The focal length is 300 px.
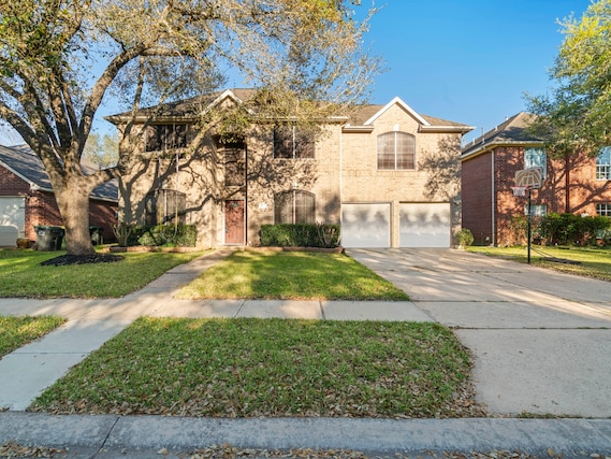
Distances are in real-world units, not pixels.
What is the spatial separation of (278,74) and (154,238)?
927cm

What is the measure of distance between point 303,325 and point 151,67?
1094 cm

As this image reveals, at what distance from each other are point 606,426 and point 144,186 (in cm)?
1632

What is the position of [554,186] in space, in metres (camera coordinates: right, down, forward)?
(14.93, -2.58, 18.48)

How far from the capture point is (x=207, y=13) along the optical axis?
27.0 ft

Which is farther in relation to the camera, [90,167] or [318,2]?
[90,167]

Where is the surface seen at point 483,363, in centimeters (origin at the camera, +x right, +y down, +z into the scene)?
(195, 147, 335)

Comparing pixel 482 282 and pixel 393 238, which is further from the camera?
pixel 393 238

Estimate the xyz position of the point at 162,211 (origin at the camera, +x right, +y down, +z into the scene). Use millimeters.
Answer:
(-7013, -892, 14464)

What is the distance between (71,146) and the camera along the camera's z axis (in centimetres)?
937

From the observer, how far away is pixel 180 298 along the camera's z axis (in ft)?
18.9

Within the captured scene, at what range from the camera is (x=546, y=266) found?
402 inches

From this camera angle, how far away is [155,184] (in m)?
14.5

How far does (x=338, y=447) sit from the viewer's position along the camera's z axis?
216 cm

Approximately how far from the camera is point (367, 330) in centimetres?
408

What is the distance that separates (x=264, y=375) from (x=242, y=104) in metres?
10.4

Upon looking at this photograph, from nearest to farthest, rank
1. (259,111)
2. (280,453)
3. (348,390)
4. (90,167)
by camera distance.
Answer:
(280,453), (348,390), (259,111), (90,167)

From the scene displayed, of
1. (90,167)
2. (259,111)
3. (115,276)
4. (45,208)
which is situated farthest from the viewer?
(90,167)

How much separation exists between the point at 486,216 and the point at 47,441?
69.4 feet

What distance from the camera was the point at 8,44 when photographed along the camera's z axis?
597 centimetres

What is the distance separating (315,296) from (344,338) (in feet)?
6.86

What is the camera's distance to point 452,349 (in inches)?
141

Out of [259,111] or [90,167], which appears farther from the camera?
[90,167]
